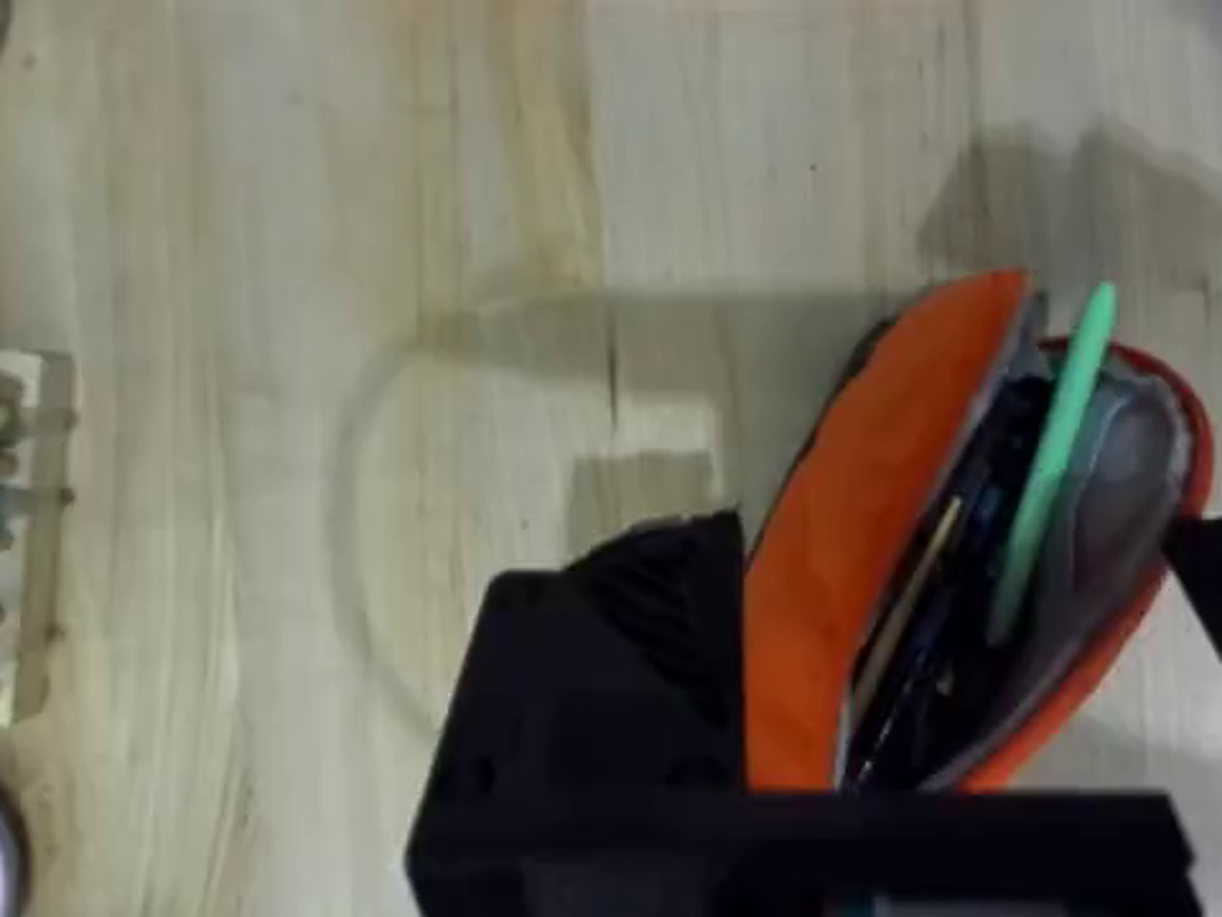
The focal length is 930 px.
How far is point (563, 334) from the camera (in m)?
0.323
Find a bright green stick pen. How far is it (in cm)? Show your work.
Pixel: (1057, 447)
Opposite edges: (989, 643), (1109, 283)
Span in pixels = √((1109 - 989)² + (643 - 283)²) = 379 px
Real span ≈ 11.3 cm
Distance from the camera = focal length · real span / span in pixels = 930 · 11.3 / 379 = 27.7 cm
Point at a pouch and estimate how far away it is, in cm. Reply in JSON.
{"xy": [961, 551], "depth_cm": 28.7}
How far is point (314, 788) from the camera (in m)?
0.328
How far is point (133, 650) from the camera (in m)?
0.326
